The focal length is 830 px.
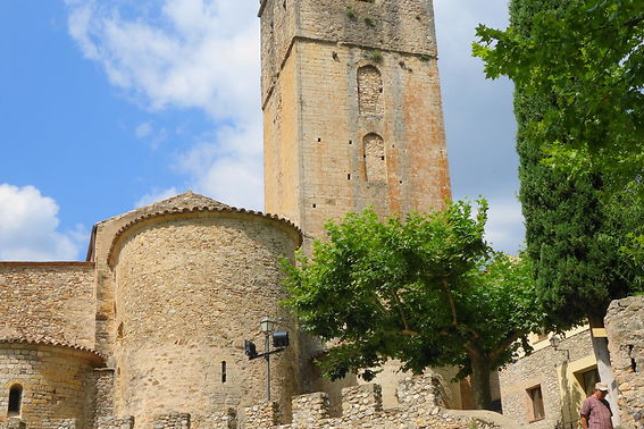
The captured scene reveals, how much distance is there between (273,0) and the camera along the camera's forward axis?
37.2 metres

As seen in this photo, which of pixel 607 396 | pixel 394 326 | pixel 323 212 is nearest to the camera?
pixel 607 396

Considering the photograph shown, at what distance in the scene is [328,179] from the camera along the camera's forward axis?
31.3m

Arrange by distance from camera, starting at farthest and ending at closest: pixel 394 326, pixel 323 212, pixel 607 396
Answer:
pixel 323 212 > pixel 394 326 > pixel 607 396

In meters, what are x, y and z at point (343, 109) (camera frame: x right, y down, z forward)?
(0.84, -4.11, 32.62)

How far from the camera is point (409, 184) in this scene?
32278mm

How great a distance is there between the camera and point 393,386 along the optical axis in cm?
2440

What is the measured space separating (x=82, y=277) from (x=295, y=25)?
13.0 metres

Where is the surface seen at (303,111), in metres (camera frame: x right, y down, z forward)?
(-0.70, -3.94, 31.95)

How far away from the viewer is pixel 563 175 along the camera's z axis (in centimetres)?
1602

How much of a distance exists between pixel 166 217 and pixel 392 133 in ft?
42.9

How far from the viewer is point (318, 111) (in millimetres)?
32257

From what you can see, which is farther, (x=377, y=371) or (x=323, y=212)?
(x=323, y=212)

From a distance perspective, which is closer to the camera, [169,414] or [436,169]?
[169,414]

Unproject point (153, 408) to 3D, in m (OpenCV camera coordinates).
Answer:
(-4.12, 4.75, 20.25)

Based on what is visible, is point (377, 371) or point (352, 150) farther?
point (352, 150)

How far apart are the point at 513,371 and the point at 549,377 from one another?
2.50m

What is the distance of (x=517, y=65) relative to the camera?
815 cm

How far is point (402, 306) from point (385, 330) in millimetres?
749

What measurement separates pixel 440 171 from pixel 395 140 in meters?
2.16

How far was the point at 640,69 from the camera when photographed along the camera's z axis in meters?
7.28

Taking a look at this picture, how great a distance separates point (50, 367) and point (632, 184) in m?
15.8

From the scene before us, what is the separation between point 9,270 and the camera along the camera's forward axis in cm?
2828
